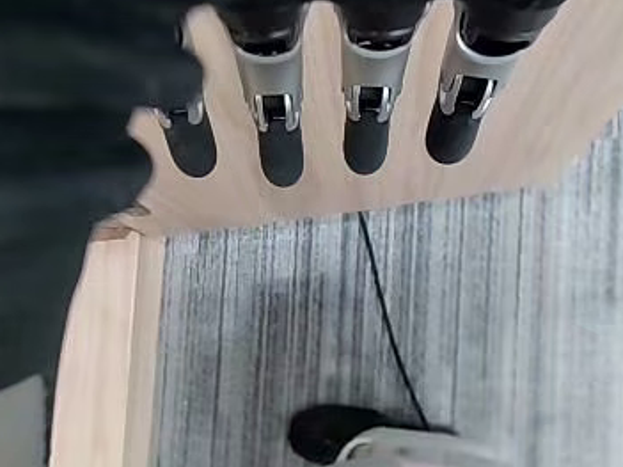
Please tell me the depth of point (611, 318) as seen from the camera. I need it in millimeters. Maybe 595 mm.
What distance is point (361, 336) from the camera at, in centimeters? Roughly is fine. Approximately 61 cm.
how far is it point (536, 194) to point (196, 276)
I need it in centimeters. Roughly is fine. 37 cm
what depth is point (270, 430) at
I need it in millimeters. Around 594 mm.
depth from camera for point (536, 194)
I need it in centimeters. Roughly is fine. The depth is 62 cm.
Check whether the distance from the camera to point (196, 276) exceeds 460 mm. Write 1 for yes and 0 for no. 1
